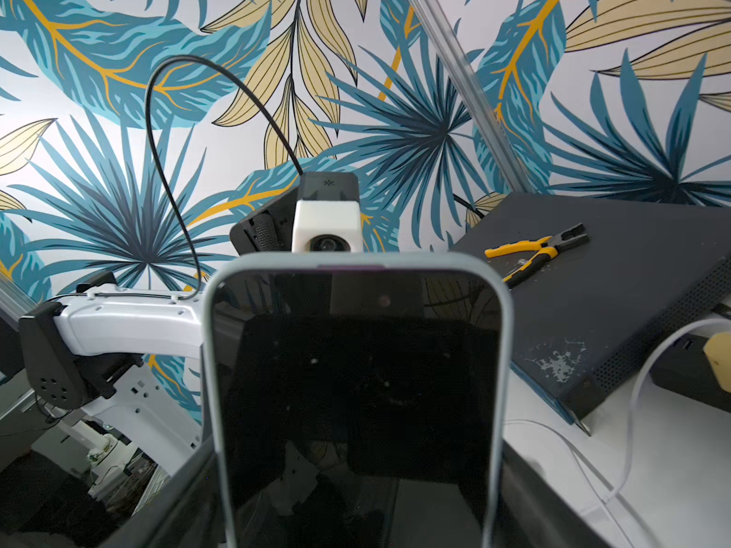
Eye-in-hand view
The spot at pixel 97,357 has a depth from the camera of 33.6 centimetres.
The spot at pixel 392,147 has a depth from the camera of 69.7 centimetres.
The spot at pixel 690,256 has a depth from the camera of 35.6 centimetres.
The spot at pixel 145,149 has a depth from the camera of 60.0 centimetres.
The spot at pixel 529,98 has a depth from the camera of 59.1 centimetres.
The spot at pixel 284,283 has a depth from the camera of 6.9 centimetres.
